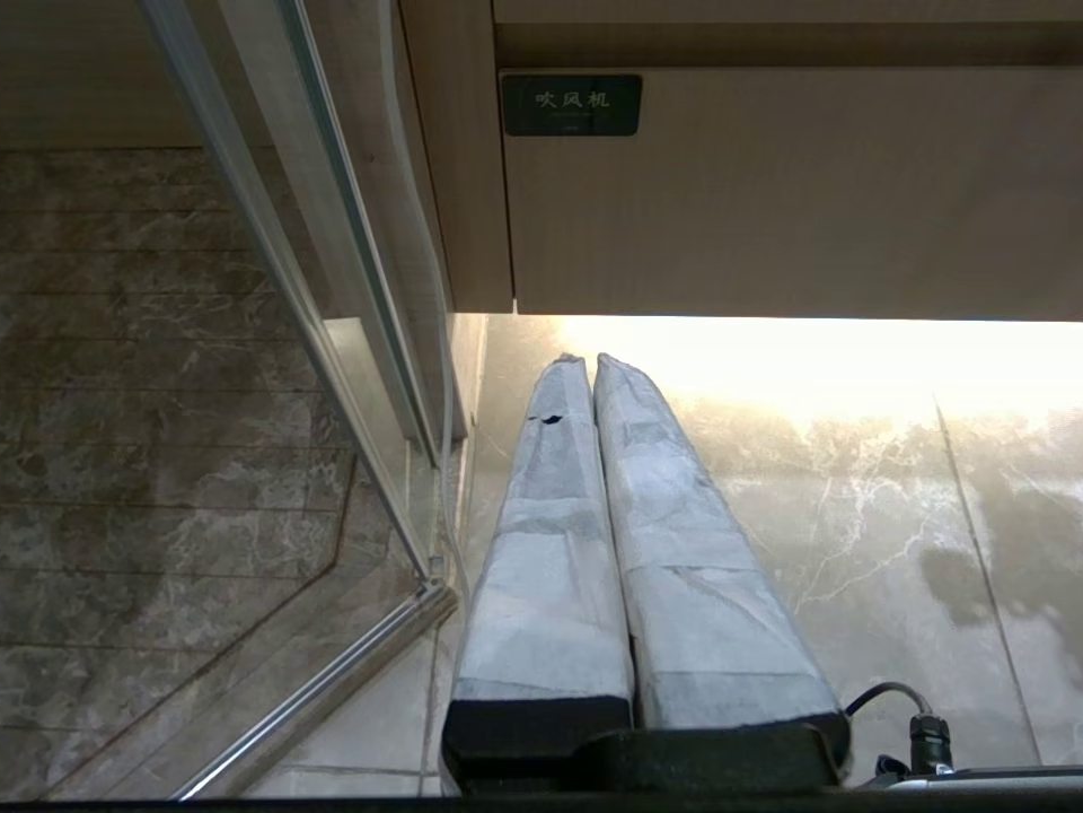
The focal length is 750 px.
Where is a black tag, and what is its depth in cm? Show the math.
Location: (556, 105)
Edges: (502, 105), (639, 105)
Apparent size = 639 - 502 = 137 px
Actual size ~ 10.1 cm
Depth = focal length * actual size / apparent size = 750 * 10.1 / 137 = 55.3 cm
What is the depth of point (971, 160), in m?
0.576
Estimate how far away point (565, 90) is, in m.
0.539
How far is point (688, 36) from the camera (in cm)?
50.7
